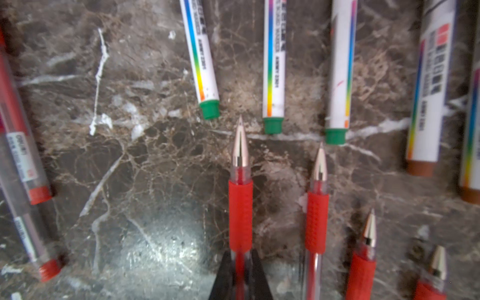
Question: How far is the red cap seen at (49, 270) from my fingertips? Give it in cm.
Answer: ~11 cm

Question: am i left of the pen seen at (317, 205)
(yes/no)
Answer: yes

